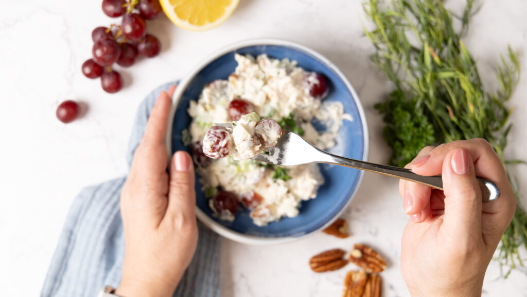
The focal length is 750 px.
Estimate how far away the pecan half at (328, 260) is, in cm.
65.3
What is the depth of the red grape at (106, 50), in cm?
62.9
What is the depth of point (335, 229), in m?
0.65
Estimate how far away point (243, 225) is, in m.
0.62
